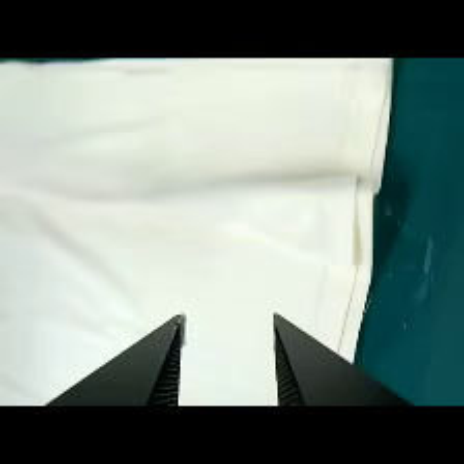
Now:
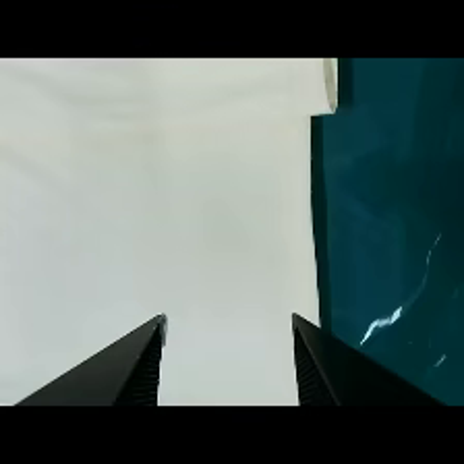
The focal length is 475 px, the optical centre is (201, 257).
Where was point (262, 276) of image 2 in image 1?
out of view
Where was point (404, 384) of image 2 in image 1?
on the gripper
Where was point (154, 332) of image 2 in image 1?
on the gripper
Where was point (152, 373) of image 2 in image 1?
on the gripper
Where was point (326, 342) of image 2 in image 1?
on the gripper
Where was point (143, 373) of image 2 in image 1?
on the gripper
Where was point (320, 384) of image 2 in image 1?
on the gripper
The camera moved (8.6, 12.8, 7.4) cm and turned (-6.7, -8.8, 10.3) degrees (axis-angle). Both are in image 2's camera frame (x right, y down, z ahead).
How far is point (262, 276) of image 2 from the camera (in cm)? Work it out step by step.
In image 1: out of view, so can't triangulate
Estimated depth: about 29.2 cm
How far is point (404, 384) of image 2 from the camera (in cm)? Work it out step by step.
In image 1: it moves with the camera, so can't triangulate
Estimated depth: about 11.8 cm
